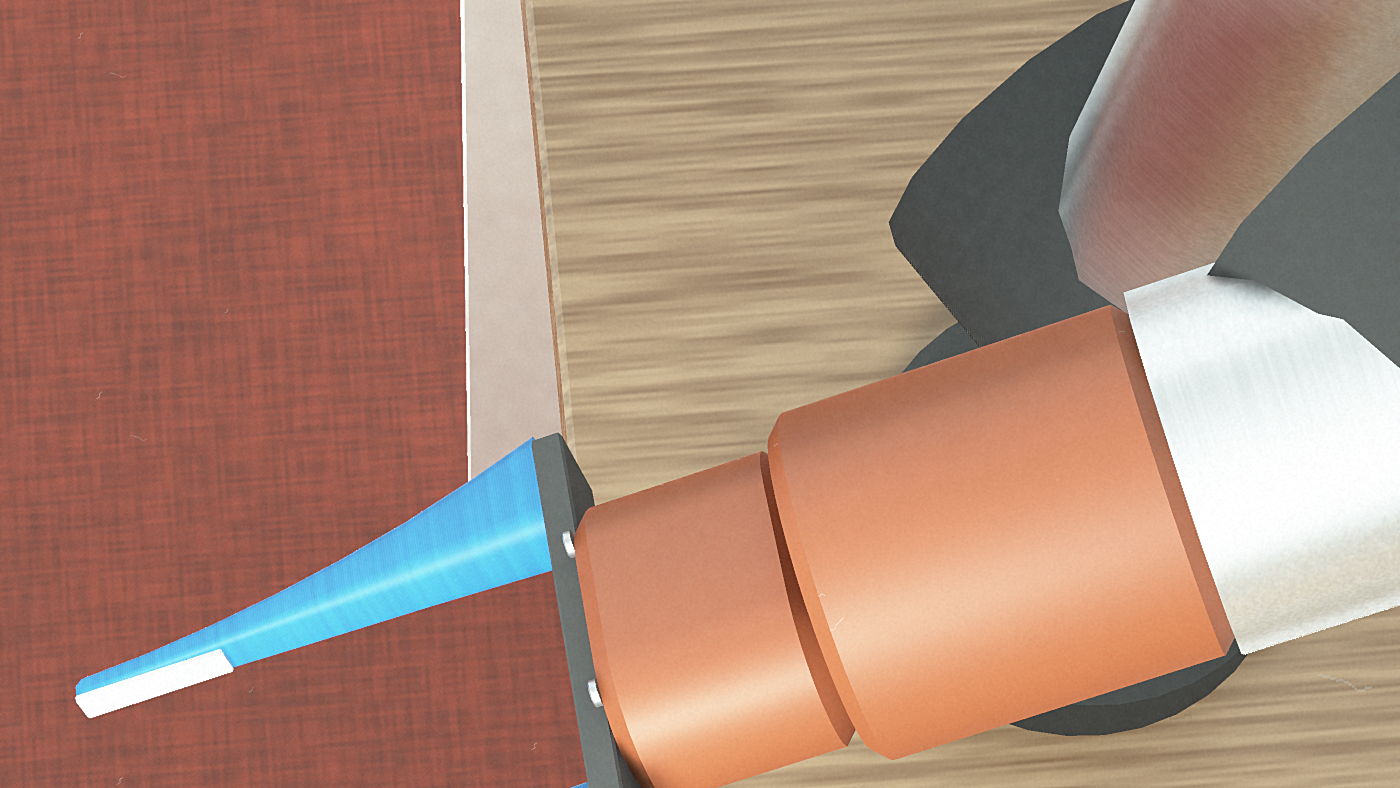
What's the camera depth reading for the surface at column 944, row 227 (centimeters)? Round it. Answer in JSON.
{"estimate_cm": 93}

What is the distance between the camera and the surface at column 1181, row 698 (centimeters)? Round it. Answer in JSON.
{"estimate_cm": 108}

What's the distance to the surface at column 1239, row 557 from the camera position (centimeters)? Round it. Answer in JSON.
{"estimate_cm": 70}

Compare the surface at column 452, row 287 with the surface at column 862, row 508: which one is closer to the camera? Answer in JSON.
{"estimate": "surface at column 862, row 508"}

